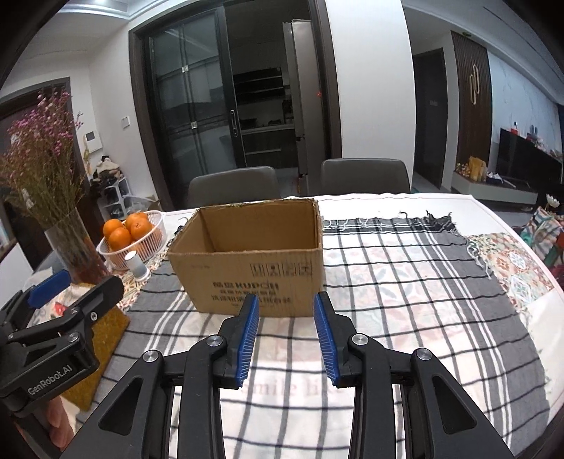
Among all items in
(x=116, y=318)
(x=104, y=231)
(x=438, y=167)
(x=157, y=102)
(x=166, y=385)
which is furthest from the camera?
(x=438, y=167)

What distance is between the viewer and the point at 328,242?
20.70 inches

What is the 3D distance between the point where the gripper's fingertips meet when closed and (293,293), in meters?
0.19

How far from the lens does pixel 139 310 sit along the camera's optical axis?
1.284 ft

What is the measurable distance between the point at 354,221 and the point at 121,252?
2.184ft

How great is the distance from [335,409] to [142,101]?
2097 millimetres

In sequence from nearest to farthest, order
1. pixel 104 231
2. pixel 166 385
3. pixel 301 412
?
pixel 166 385 < pixel 301 412 < pixel 104 231

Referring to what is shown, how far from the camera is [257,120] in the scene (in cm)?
324.1

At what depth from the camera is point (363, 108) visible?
1216 millimetres

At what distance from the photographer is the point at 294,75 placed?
1302 mm

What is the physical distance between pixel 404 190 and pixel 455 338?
2.143 feet

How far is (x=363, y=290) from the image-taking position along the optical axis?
1.276 feet

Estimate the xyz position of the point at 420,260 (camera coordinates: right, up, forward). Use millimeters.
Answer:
(307, -40, 425)

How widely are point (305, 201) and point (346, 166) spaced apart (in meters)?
0.49

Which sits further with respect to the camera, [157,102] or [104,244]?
[157,102]

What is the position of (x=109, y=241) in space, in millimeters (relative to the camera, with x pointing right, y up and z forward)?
(-488, 5, 460)

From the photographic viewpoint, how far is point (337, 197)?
2.439 ft

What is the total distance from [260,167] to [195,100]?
114.4cm

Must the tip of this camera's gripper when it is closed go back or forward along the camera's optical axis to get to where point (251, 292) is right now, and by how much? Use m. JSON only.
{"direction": "forward", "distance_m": 0.195}

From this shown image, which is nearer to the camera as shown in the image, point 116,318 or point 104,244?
point 116,318

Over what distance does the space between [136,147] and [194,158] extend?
562mm

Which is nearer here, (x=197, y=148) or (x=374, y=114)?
(x=374, y=114)

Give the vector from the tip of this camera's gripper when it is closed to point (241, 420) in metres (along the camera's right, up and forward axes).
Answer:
(-0.060, -0.202, 0.087)

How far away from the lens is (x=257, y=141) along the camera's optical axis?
321.6 cm

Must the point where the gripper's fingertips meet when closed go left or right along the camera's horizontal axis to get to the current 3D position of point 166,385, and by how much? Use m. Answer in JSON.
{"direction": "left", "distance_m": 0.048}

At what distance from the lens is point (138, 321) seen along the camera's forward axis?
367mm

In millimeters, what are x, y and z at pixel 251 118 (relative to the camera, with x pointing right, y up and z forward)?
(-565, 2103, 3227)
